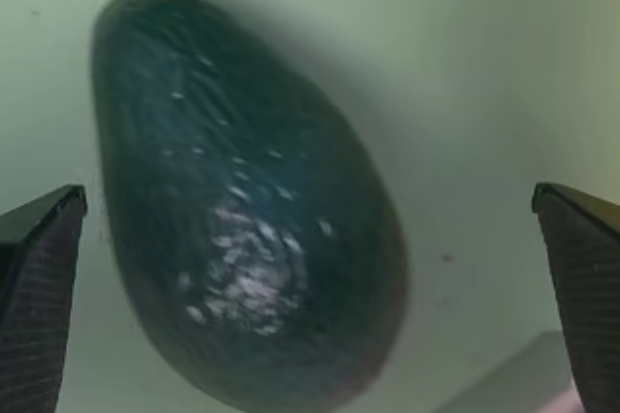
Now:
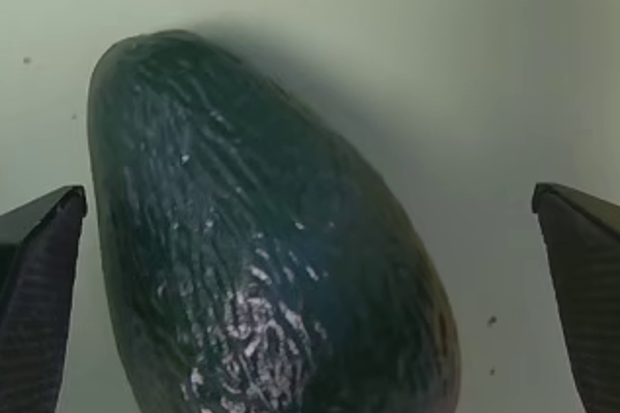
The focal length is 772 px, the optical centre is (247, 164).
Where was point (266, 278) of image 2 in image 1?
[246, 197]
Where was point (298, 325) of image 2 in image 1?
[273, 238]
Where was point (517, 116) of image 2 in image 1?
[471, 74]
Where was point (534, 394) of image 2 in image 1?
[483, 323]
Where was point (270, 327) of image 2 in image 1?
[249, 239]
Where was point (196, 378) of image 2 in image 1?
[183, 280]
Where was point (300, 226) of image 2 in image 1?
[275, 154]
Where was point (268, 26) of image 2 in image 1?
out of view
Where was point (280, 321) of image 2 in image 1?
[257, 234]
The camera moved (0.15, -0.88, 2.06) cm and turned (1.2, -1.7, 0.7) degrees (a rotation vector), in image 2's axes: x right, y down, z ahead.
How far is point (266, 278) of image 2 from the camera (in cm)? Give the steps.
In image 1: (246, 197)
Lens distortion: small
Without the rotation = (246, 197) rotated by (-1.2, 1.7, -0.7) degrees = (269, 213)
Shift in y = 213 - 278 = -65 px
Pixels from centre = 213 - 164 = 49 px
Depth = (focal length * move down - pixels from centre * move ahead) / shift = (772 * (-0.88) - 49 * 2.06) / (-65) = (-679.36 - 100.94) / (-65) = -780.3 / (-65) = 12.0 cm
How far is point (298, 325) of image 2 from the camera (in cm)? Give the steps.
In image 1: (273, 238)
Lens distortion: small
Without the rotation = (273, 238) rotated by (-1.2, 1.7, -0.7) degrees = (297, 254)
Shift in y = 254 - 325 = -71 px
Pixels from centre = 254 - 164 = 90 px
Depth = (focal length * move down - pixels from centre * move ahead) / shift = (772 * (-0.88) - 90 * 2.06) / (-71) = (-679.36 - 185.4) / (-71) = -864.76 / (-71) = 12.2 cm
